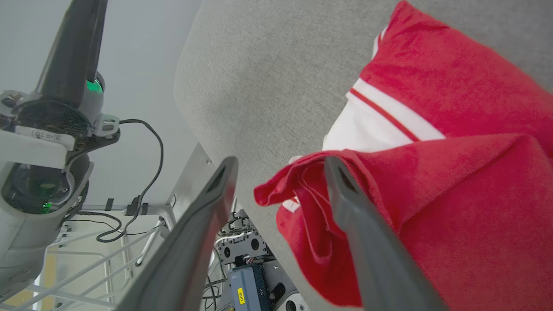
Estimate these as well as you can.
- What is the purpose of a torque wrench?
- Tightening fasteners to a specified torque.
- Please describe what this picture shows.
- A wrist-mounted camera looks past two dark gripper fingers at crumpled red and white fabric on a grey surface, with part of a robot arm and some equipment visible on the left.
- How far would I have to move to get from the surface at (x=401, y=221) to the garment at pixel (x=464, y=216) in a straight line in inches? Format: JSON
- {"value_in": 1.3}
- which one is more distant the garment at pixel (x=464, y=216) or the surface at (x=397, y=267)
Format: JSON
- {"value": "garment at pixel (x=464, y=216)"}
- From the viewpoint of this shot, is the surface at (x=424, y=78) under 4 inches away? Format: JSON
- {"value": false}
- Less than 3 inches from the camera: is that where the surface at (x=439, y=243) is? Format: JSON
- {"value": false}
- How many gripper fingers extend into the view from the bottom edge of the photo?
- Two gripper fingers.
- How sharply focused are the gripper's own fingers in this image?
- They are noticeably blurred.
